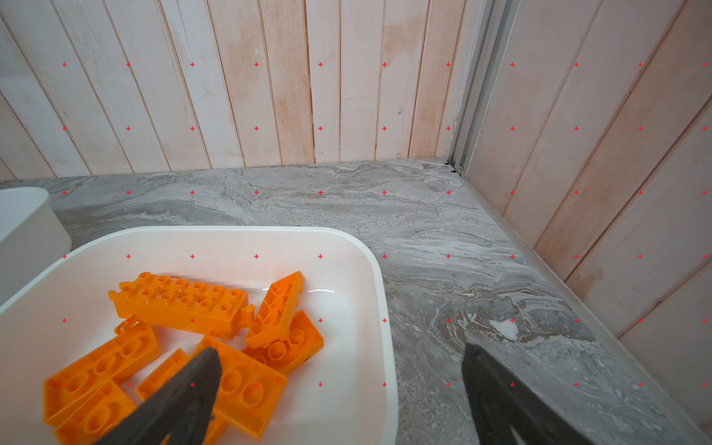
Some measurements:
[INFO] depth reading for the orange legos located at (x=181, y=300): 19.6 cm.
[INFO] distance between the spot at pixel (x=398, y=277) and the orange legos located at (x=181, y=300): 19.3 cm.
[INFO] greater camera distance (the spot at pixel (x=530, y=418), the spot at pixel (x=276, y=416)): The spot at pixel (x=276, y=416).
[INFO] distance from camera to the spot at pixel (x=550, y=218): 32.1 cm.
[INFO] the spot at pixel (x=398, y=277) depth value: 25.4 cm.
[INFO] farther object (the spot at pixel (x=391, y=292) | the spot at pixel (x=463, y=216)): The spot at pixel (x=463, y=216).
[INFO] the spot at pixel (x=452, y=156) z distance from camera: 48.9 cm.
